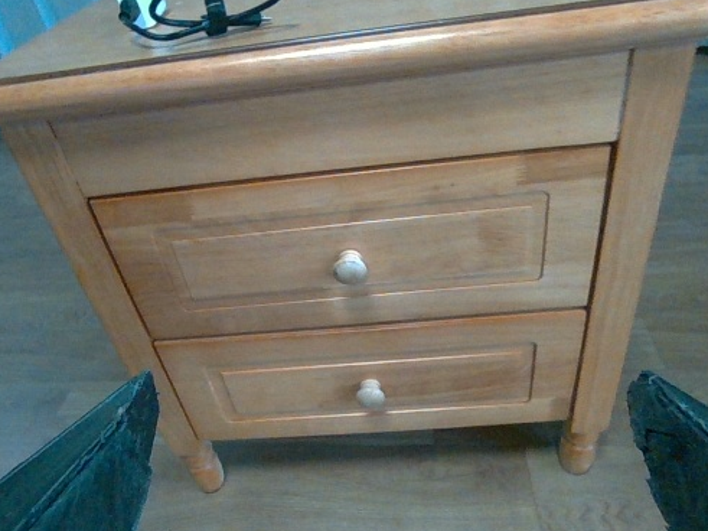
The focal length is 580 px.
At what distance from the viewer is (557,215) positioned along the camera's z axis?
16.49 inches

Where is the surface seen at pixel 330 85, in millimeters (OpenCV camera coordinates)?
(-14, -111, 354)

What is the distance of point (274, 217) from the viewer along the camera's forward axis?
0.423 m

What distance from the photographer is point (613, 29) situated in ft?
1.065

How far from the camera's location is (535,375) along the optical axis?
529 millimetres

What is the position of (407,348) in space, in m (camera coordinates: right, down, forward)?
(0.046, 0.073, 0.507)

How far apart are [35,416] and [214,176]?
60.0cm

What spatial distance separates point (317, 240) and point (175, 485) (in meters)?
0.420

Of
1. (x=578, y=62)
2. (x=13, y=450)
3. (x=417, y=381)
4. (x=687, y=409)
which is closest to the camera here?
(x=687, y=409)

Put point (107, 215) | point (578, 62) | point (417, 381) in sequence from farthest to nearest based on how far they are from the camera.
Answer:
point (417, 381)
point (107, 215)
point (578, 62)

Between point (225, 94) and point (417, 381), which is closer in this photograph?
point (225, 94)

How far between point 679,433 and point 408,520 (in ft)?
1.913

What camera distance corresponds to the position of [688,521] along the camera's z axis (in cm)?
8.7

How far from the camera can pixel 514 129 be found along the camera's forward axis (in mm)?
375

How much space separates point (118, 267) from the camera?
45.8 centimetres

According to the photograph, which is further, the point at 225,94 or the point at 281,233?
the point at 281,233

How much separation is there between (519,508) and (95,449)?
2.030 feet

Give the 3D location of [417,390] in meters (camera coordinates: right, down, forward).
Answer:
(0.059, 0.117, 0.543)

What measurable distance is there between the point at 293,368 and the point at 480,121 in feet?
0.916

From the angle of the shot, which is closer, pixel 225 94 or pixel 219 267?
pixel 225 94

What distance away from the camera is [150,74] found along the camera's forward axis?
13.61 inches

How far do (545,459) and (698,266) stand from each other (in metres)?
0.458

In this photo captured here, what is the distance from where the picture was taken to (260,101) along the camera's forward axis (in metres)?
0.362
